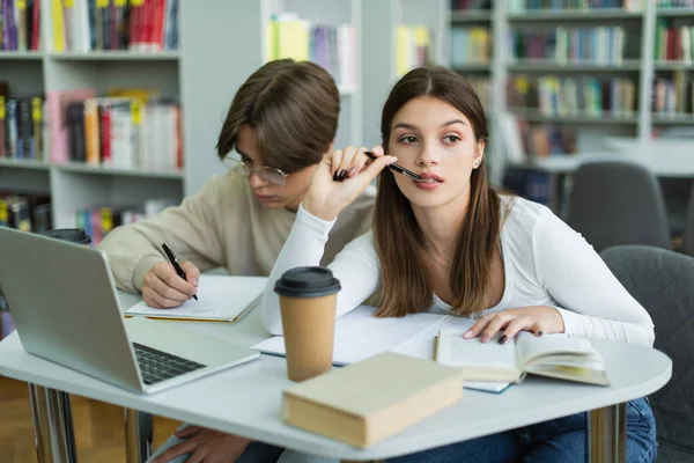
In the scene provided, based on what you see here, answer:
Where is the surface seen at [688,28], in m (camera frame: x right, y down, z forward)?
(2.36, -1.40, 5.78)

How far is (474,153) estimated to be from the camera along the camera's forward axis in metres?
1.61

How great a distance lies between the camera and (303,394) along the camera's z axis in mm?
1021

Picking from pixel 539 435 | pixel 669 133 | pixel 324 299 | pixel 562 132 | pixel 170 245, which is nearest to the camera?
pixel 324 299

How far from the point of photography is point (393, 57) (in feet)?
14.5

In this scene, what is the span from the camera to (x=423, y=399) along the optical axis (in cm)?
104

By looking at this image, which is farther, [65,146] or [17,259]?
[65,146]

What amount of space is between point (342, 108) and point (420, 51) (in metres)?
1.67

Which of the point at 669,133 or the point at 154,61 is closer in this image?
the point at 154,61

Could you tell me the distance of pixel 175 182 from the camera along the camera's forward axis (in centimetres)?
356

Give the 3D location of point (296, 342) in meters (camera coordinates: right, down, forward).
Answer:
(-0.07, 0.15, 1.17)

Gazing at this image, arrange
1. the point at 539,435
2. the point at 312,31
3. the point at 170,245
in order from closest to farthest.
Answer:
the point at 539,435
the point at 170,245
the point at 312,31

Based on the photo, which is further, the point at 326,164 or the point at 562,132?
the point at 562,132

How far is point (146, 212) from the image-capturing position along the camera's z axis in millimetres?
3441

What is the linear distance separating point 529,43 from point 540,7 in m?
0.28

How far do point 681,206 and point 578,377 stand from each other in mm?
3082

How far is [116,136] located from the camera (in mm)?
3408

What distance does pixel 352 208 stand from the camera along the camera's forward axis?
6.61ft

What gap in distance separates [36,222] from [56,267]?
8.95ft

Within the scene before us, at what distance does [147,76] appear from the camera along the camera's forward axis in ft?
11.8

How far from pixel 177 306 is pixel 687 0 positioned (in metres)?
5.19

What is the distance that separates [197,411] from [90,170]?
102 inches

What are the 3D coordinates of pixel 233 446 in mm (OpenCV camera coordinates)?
(-205, 386, 1506)
